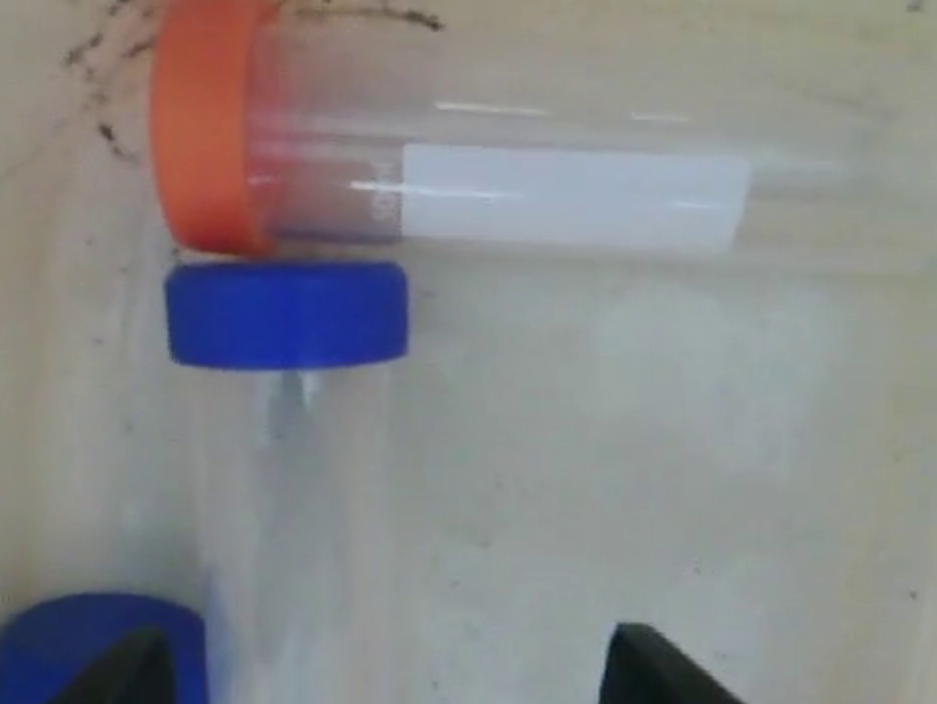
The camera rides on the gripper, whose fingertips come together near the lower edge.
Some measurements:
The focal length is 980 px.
forward TCP travel left to the blue-capped tube at (290, 461) (cm): 4.9
the blue-capped tube at (290, 461) left-right offset from the fingertips (cm): 1.6 to the left
the blue-capped tube at (290, 461) above/below tool axis (wrist cam) (cm): 1.1 up
